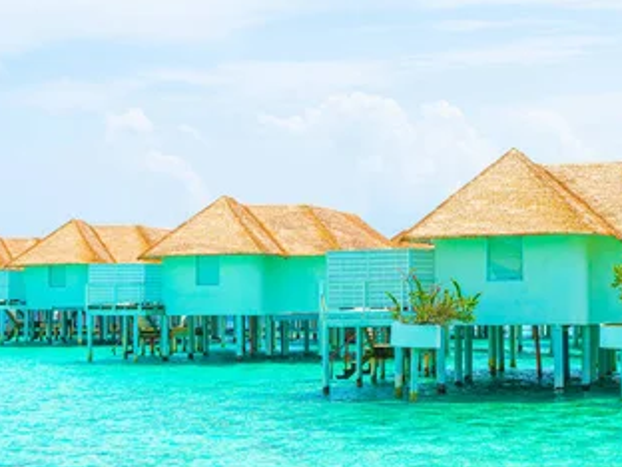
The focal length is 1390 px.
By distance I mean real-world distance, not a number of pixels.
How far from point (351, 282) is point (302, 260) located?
13548 mm

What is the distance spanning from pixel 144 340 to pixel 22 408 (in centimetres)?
1630

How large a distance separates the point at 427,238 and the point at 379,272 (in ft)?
5.46

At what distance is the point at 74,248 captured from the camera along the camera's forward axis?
5221 centimetres

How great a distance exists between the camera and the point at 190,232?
4183 centimetres

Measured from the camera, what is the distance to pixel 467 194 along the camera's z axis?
29817 mm

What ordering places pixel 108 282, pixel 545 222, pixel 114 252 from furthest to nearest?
1. pixel 114 252
2. pixel 108 282
3. pixel 545 222

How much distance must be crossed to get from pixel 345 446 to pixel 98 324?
42.1m

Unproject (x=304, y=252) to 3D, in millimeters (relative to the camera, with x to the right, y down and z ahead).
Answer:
(-216, 581, 42804)

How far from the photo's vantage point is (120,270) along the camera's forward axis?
4318cm

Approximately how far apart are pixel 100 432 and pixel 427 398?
8.16 metres

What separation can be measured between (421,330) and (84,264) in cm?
2647

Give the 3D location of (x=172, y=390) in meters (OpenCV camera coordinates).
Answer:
(-3.29, 3.72, 33.19)

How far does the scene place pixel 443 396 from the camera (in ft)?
100

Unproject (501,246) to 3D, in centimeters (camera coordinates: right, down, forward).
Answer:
(395, 27, 2891)

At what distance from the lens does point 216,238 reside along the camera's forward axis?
41.3 meters

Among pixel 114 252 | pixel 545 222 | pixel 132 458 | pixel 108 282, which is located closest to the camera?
pixel 132 458

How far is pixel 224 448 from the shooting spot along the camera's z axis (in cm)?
2236

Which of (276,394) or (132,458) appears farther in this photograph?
(276,394)

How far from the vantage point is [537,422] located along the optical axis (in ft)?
82.7

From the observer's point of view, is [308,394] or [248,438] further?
[308,394]

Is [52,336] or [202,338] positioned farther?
[52,336]

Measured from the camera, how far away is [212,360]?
4515 cm
